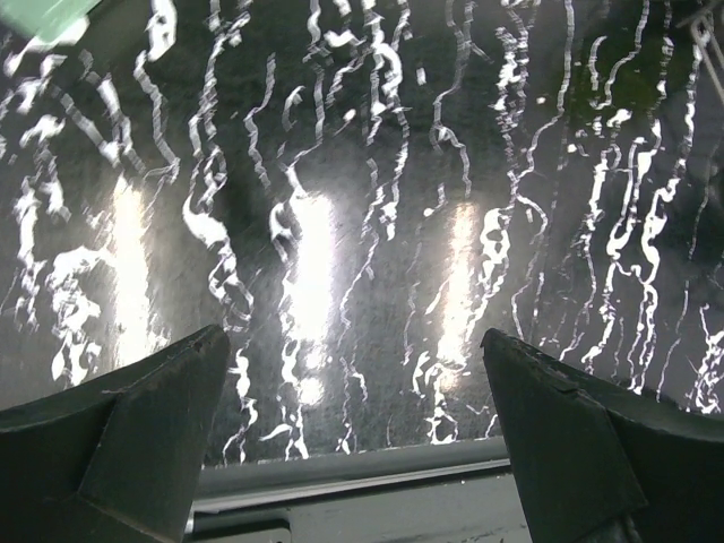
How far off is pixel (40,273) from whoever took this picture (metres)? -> About 0.262 m
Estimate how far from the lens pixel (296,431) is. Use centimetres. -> About 33.6 cm
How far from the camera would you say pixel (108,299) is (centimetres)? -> About 27.7 cm
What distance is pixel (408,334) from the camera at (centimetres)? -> About 34.7 cm
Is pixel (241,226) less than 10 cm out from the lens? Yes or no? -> No
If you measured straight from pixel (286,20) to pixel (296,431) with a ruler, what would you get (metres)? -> About 0.285 m
